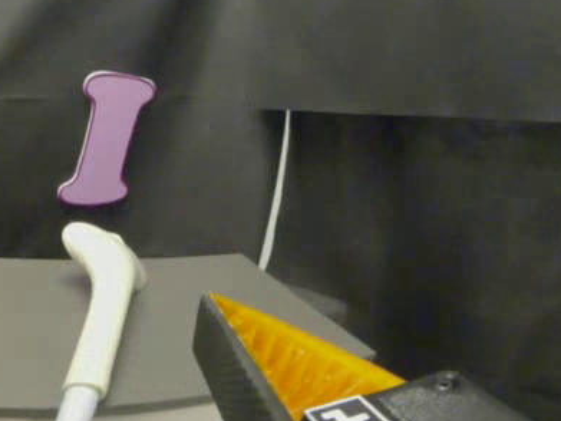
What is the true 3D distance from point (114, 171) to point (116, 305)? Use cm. 52.9 centimeters
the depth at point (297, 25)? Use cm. 76.9 centimeters
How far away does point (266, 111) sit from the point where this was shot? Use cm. 90.4 centimeters
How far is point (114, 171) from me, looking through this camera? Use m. 0.854 meters
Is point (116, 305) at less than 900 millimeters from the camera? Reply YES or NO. YES
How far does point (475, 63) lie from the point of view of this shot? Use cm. 56.2 centimeters
